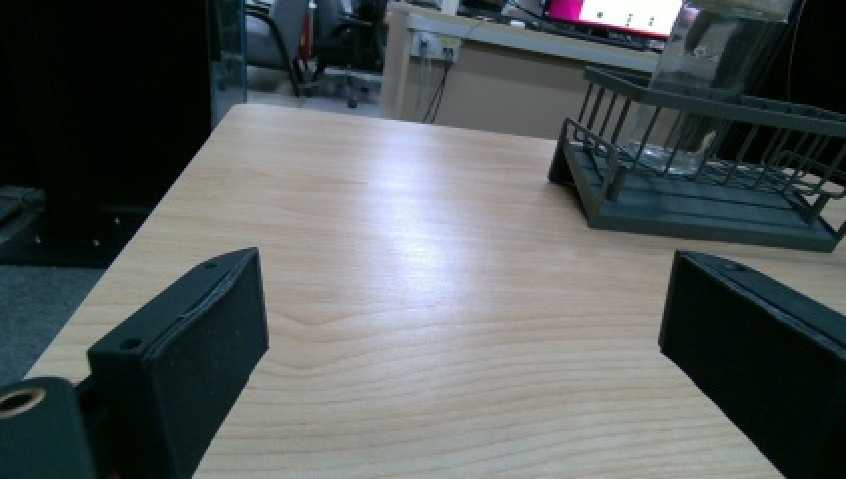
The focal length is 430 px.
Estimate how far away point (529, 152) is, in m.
0.481
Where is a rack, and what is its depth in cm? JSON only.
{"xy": [745, 190], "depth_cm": 38.2}
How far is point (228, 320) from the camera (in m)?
0.077
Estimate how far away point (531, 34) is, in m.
1.506
